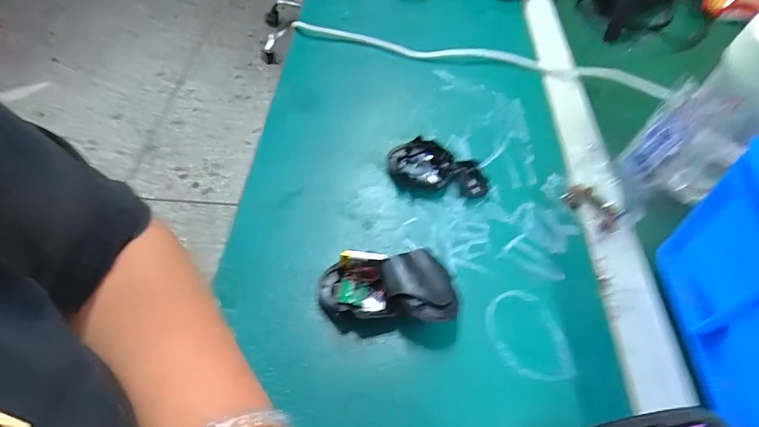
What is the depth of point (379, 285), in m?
0.308
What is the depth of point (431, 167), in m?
0.398
